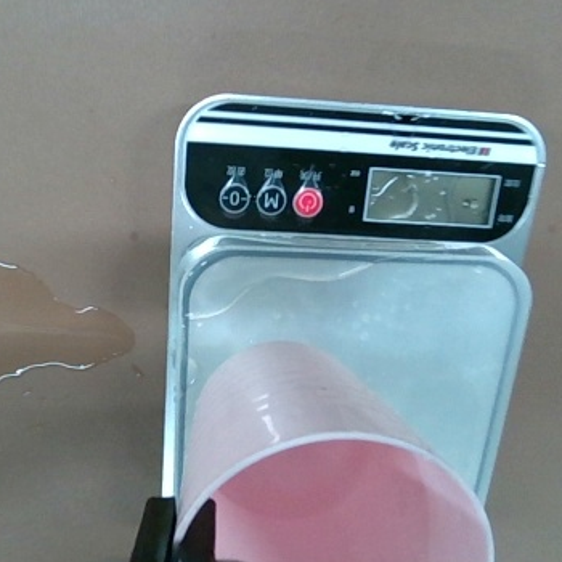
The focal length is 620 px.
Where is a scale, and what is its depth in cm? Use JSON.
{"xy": [354, 230], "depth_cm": 24.7}
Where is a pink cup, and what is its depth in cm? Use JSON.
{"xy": [329, 495], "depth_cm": 20.6}
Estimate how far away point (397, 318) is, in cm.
24.6
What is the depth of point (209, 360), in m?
0.249
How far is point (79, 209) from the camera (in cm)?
25.9
